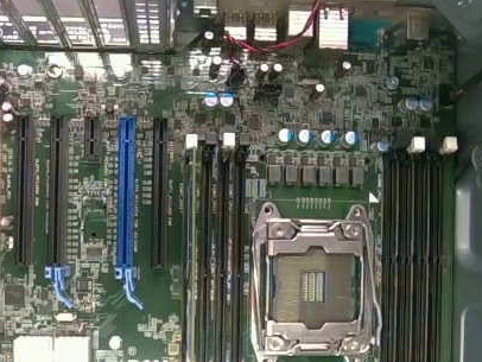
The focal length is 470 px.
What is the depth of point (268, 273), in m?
0.286
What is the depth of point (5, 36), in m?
0.270
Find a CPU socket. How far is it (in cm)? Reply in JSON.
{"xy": [316, 306], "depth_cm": 28.8}
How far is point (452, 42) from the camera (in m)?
0.297
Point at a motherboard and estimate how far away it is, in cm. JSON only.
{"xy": [178, 227], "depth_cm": 28.8}
